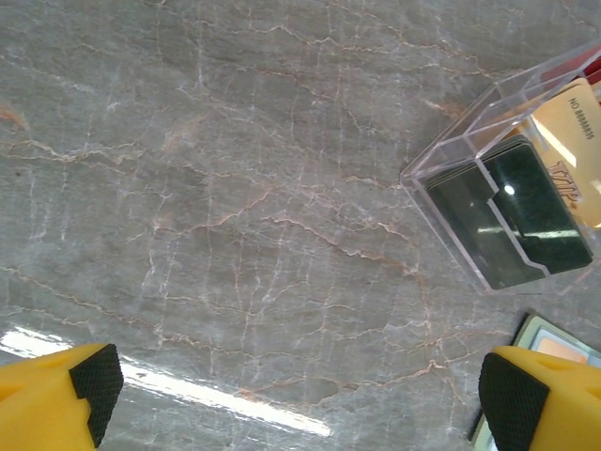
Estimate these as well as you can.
[request] depth of the spot at column 530, row 105
Give it in centimeters. A rough figure will do. Answer in JSON.
[reply] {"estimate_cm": 18}
[request] Figure out whether the spot at column 584, row 38 or the spot at column 178, row 22 is nearer the camera. Answer in JSON.
[reply] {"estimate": "spot at column 178, row 22"}
[request] What depth does the camera see the spot at column 444, row 415 at? Give it in centimeters. A rough figure will do. Answer in JSON.
[reply] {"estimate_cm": 25}
[request] Find the distance between the spot at column 360, row 36 and the camera. Give it in centimeters. A rough figure will do. Answer in JSON.
[reply] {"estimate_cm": 20}
